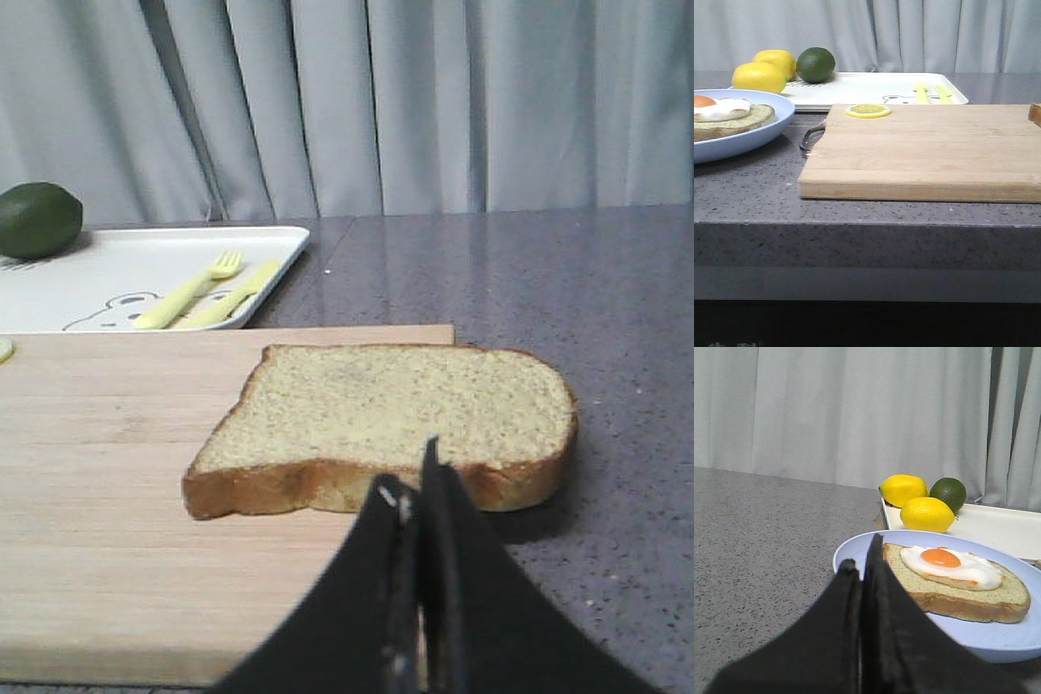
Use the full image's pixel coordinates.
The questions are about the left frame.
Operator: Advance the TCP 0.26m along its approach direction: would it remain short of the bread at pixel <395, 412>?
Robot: no
